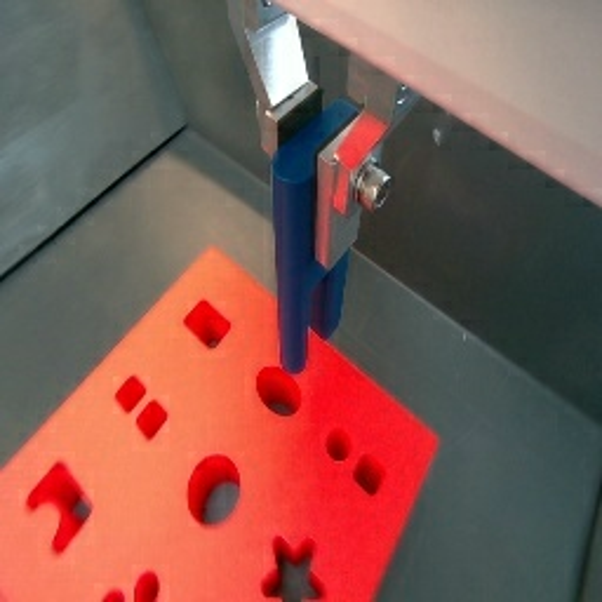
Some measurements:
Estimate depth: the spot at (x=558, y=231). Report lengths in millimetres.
The depth is 281 millimetres.

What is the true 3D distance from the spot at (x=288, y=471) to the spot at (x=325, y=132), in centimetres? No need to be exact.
About 18 centimetres.

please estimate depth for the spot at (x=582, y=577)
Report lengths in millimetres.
Maybe 265 millimetres.

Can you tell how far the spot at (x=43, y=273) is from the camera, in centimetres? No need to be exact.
I'd estimate 39 centimetres.

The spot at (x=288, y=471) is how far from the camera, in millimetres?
Close to 249 millimetres.

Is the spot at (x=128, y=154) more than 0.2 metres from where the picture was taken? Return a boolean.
True

